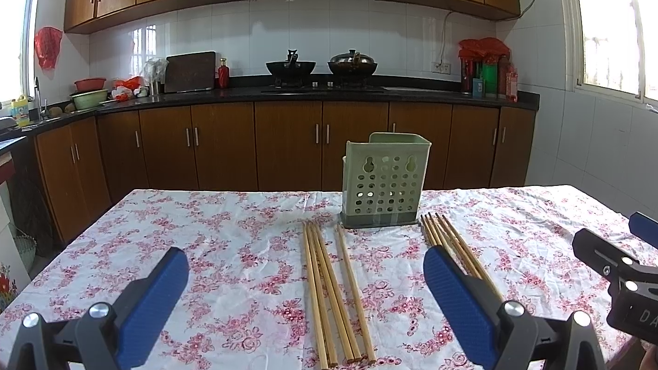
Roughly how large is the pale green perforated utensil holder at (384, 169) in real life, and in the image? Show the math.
Physical span: about 15.0 cm
Edges: (383, 226), (387, 132)
Span in the image = sqrt((387 - 383)^2 + (226 - 132)^2) = 94 px
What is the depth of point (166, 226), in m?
0.422
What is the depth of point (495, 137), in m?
1.513
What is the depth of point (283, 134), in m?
1.517
